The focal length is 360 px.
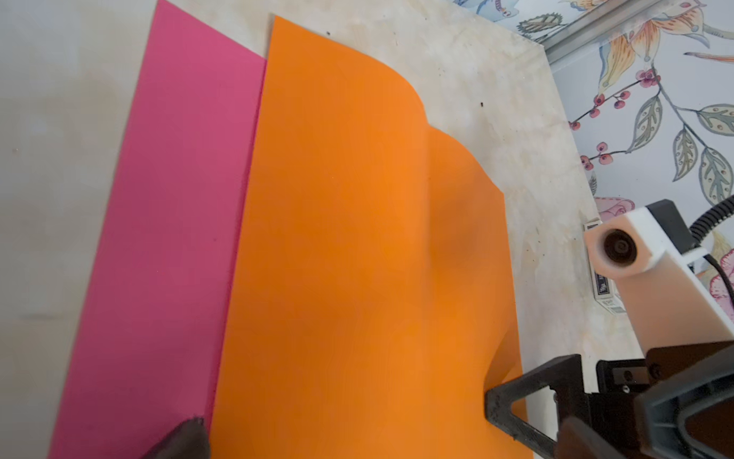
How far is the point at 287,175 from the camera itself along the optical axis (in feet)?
0.460

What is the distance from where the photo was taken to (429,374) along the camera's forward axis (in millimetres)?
168

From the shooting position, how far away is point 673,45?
471mm

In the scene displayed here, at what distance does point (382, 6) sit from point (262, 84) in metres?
0.123

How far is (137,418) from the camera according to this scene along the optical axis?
0.092 metres

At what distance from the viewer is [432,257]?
0.193 m

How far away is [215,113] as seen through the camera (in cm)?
12.8

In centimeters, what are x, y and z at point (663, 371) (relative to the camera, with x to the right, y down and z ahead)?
(15.2, 6.8, 17.4)

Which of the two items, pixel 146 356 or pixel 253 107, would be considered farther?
pixel 253 107

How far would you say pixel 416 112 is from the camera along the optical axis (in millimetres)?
212

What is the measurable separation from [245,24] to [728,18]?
0.600m

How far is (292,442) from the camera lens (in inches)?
4.52

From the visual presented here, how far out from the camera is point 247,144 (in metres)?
0.133

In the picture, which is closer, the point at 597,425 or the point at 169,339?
the point at 169,339

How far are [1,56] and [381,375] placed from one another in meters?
0.145

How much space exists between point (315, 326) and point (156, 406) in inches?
2.05

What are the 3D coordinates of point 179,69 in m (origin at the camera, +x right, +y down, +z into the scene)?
(-0.062, -0.050, 0.123)

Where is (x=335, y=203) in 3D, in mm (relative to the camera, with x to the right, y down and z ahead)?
(-13, -10, 153)

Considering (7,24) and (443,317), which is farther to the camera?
(443,317)

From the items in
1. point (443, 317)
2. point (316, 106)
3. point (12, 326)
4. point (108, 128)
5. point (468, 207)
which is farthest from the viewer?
point (468, 207)

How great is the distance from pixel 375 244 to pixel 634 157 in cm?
54.8

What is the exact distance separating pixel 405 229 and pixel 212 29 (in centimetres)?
11.0

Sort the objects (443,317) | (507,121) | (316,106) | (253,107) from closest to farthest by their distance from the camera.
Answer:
(253,107) → (316,106) → (443,317) → (507,121)
